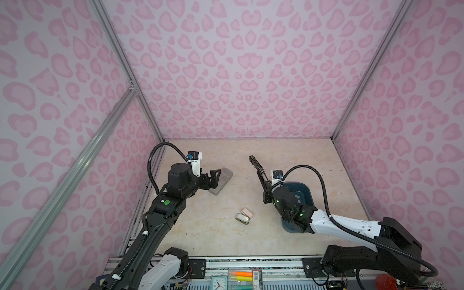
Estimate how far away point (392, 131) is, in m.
0.83
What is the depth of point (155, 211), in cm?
50.4
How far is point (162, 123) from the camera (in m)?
1.17
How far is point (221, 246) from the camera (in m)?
0.81
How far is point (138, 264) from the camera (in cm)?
41.6
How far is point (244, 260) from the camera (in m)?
0.78
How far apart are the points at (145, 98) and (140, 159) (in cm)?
34.3
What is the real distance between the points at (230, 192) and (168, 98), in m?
0.64
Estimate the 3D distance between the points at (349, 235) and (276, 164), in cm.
62.1
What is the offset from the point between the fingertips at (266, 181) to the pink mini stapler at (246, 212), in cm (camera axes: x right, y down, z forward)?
-8.8, 15.8, 5.5
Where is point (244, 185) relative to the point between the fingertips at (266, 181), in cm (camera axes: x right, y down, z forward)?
-9.0, 5.2, 18.2
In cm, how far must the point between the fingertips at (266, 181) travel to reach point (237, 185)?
23.4
